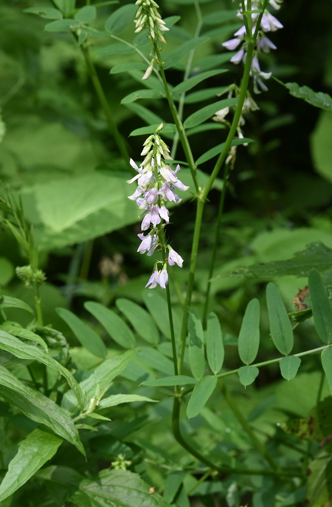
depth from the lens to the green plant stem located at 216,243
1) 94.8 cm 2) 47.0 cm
2
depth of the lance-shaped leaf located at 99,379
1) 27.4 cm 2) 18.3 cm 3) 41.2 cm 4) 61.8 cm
3
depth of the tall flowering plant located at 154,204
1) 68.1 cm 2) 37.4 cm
2
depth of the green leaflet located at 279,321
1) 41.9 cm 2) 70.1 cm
1
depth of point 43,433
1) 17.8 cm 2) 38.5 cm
2
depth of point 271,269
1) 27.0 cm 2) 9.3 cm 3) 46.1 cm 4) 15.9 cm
3
